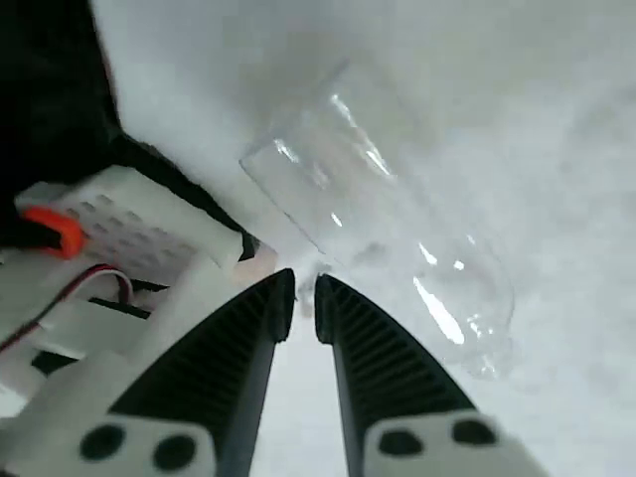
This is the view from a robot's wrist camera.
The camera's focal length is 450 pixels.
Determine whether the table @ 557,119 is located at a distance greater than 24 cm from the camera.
No
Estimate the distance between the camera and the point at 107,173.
18.0 cm
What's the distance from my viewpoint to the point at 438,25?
13.2 cm
